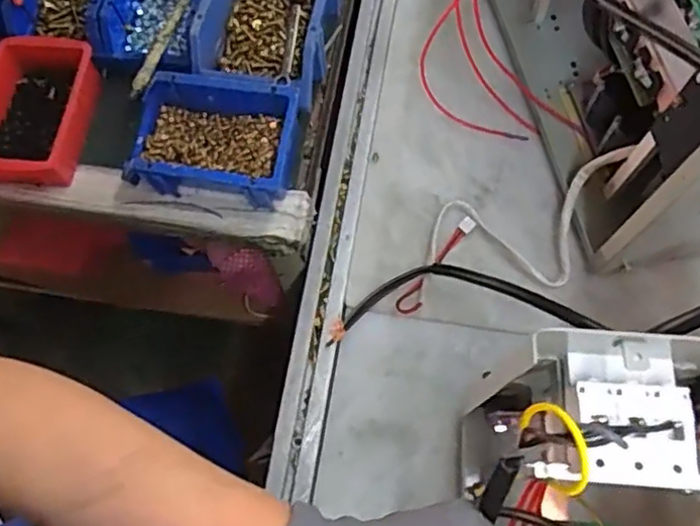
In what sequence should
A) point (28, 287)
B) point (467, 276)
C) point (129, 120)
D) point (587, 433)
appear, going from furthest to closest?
point (28, 287) > point (129, 120) > point (467, 276) > point (587, 433)

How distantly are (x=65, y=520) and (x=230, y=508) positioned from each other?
80 millimetres

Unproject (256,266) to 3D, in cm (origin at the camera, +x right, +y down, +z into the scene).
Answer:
(-11.2, 0.2, 79.5)

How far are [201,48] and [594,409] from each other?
1.580 feet

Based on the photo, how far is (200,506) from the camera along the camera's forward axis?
316 mm

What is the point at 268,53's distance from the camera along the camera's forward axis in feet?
2.133

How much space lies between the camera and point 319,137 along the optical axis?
0.665 m

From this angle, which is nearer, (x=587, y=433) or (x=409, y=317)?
(x=587, y=433)

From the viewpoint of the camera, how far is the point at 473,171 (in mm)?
661

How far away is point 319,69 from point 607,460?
1.453ft

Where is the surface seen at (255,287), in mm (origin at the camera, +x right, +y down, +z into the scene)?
(-119, 29, 838)

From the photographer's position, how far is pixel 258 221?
0.624m

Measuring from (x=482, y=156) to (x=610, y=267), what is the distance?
0.165 metres

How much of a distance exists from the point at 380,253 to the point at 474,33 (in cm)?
24.6

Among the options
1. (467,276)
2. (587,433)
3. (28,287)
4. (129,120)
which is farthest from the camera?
(28,287)

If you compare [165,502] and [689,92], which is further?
[689,92]

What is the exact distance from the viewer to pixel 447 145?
669 mm

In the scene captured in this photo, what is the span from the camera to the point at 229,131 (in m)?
0.631

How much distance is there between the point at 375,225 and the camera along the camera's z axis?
65.7 cm

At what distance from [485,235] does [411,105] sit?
6.34 inches

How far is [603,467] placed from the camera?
0.322 metres

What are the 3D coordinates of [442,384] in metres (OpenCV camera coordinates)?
(0.083, 0.107, 0.606)

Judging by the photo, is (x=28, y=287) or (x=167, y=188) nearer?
(x=167, y=188)
